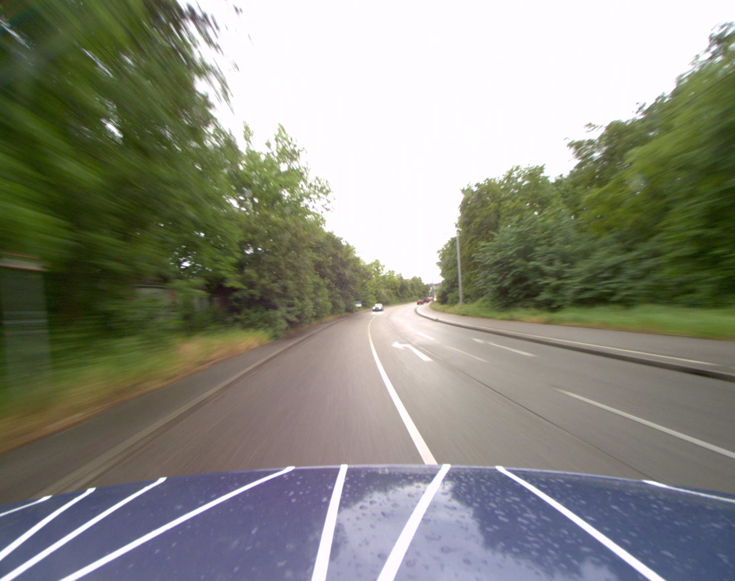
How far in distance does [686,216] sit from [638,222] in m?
9.75

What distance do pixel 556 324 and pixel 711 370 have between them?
30.3 ft

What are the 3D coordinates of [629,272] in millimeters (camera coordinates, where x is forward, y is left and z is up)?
(17530, -13911, 905)

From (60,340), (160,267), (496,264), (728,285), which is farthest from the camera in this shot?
(496,264)

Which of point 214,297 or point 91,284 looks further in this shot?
point 214,297

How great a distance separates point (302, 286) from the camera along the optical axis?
63.6 ft

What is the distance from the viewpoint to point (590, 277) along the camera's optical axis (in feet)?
54.5

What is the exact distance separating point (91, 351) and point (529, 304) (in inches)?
902

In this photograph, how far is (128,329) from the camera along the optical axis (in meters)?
6.41

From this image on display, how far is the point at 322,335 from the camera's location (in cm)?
1775

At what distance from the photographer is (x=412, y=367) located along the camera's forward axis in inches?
330

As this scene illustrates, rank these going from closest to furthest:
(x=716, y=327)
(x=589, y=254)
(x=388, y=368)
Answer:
(x=388, y=368) < (x=716, y=327) < (x=589, y=254)

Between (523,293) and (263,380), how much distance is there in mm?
20902

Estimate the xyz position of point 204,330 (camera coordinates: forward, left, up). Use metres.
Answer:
(12.60, 7.18, -1.77)

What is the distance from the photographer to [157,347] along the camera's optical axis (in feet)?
23.6

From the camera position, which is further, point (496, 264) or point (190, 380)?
point (496, 264)

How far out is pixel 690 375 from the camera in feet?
20.7

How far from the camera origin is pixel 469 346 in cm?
1206

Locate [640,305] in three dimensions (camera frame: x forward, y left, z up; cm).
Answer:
(1466, -1221, -75)

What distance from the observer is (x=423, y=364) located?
884 cm

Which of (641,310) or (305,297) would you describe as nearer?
(641,310)

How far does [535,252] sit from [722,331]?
1496cm

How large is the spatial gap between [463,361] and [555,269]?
45.1 feet
